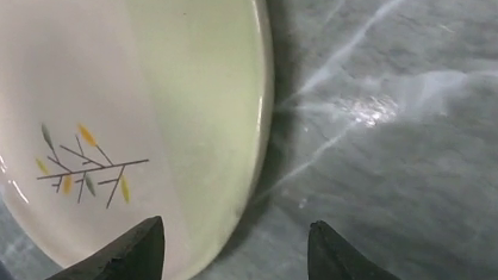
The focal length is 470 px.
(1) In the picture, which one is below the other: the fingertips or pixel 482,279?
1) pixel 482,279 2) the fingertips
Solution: 1) pixel 482,279
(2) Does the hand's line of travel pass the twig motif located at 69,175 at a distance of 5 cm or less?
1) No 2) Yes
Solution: 1) No
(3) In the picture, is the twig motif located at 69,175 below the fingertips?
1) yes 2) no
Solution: 2) no
